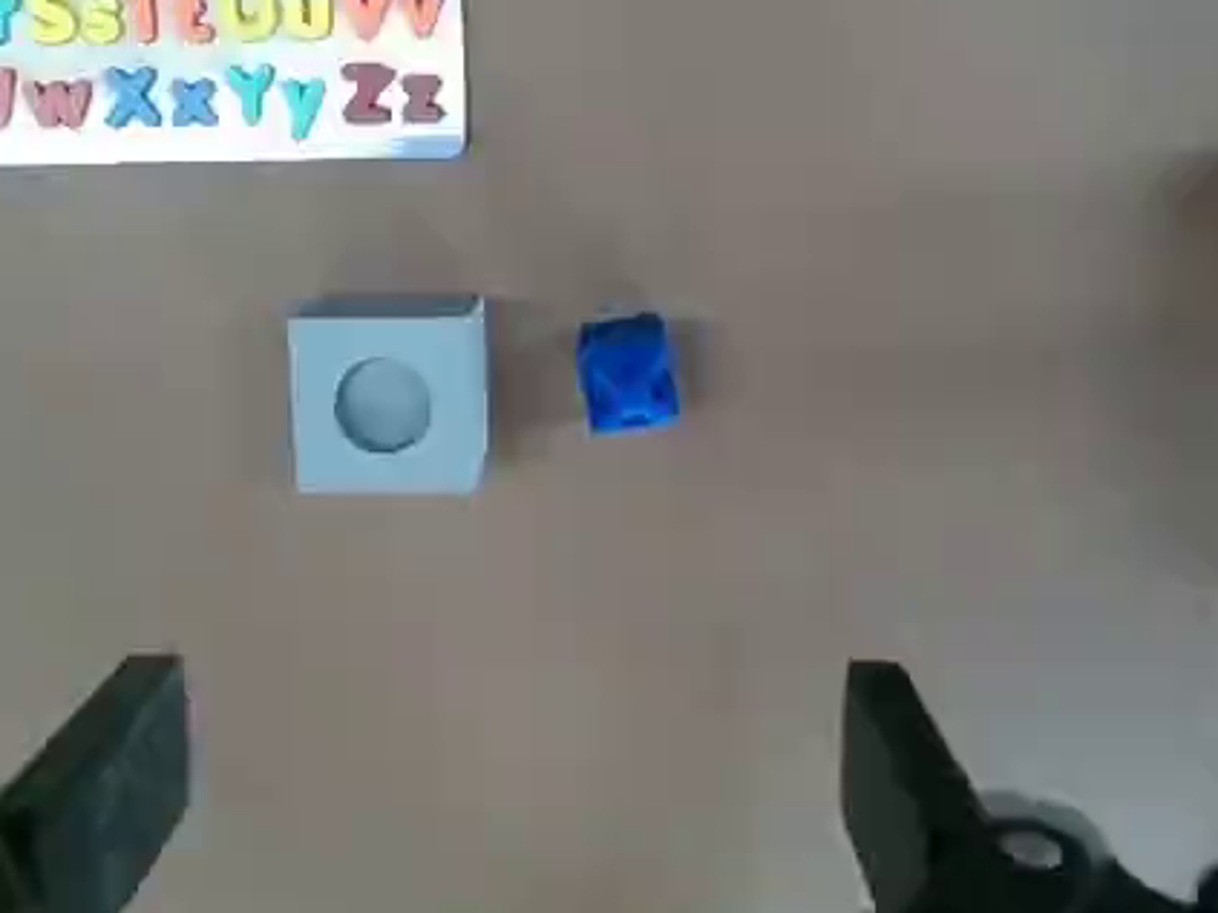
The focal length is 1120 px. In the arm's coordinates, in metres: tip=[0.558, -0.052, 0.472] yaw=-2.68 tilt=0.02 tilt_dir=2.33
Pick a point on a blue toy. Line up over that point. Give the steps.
Blue toy: pixel (623, 355)
Going straight down, the gripper lands at: (576, 285)
Offset right in the picture: about 0.025 m
Offset up in the picture: about -0.028 m
Picture right, in the arm's axes = (cos(yaw), sin(yaw)) = (cos(-2.68), sin(-2.68)) = (-0.895, -0.445)
Picture up, in the arm's axes = (-sin(yaw), cos(yaw)) = (0.445, -0.895)
Move = offset right * picture right + offset up * picture up = 0.025 * (-0.895, -0.445) + (-0.028) * (0.445, -0.895) = (-0.035, 0.014) m
New position = tip + move = (0.558, -0.052) + (-0.035, 0.014) = (0.523, -0.038) m
Length of the move = sqrt((-0.035)^2 + 0.014^2) = 0.038 m
Lined up before the move (within 0.02 m)? 0.038 >= 0.02, so no
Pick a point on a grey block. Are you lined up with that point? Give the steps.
Grey block: pixel (387, 370)
Going straight down, the gripper lands at: (576, 285)
Offset right in the picture: about -0.094 m
Offset up in the picture: about -0.035 m
Picture right, in the arm's axes = (cos(yaw), sin(yaw)) = (cos(-2.68), sin(-2.68)) = (-0.895, -0.445)
Picture up, in the arm's axes = (-sin(yaw), cos(yaw)) = (0.445, -0.895)
Move = offset right * picture right + offset up * picture up = -0.094 * (-0.895, -0.445) + (-0.035) * (0.445, -0.895) = (0.069, 0.073) m
New position = tip + move = (0.558, -0.052) + (0.069, 0.073) = (0.627, 0.021) m
Length of the move = sqrt(0.069^2 + 0.073^2) = 0.100 m
Lined up (within 0.02 m)? 0.100 >= 0.02, so no
